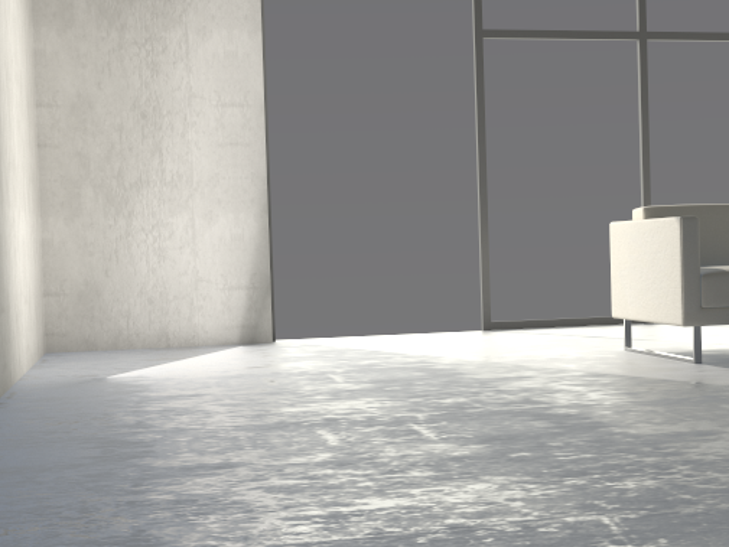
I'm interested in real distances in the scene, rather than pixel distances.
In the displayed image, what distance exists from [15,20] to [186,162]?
1.39 metres

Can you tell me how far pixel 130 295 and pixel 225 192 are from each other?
0.75 metres

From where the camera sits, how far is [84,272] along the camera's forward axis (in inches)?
274

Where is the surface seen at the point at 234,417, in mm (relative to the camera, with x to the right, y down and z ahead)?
(-388, 435, 3884)

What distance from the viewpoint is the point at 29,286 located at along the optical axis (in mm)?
6113

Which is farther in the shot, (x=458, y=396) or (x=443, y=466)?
(x=458, y=396)

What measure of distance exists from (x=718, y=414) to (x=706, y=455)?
2.28ft

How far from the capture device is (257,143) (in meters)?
7.10

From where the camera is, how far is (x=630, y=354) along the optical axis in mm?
5586

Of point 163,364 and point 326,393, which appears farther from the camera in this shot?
point 163,364

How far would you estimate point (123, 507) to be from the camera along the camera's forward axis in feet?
8.36

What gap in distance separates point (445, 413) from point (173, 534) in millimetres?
1623

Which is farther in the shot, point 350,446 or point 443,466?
point 350,446

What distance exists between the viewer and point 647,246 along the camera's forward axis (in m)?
5.35

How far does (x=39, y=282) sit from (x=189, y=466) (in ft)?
12.9

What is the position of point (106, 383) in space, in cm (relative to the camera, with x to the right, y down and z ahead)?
(-101, 43, 513)

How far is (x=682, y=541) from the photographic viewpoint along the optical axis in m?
2.05

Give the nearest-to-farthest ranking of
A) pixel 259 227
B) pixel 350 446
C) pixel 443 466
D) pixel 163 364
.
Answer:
1. pixel 443 466
2. pixel 350 446
3. pixel 163 364
4. pixel 259 227

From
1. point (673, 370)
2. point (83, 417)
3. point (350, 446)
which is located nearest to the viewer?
point (350, 446)

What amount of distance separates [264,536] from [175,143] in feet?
16.4

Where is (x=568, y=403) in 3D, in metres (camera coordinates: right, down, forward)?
(0.63, 0.40, 3.92)

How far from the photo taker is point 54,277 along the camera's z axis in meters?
6.93

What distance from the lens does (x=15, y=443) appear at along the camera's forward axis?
3.51 m
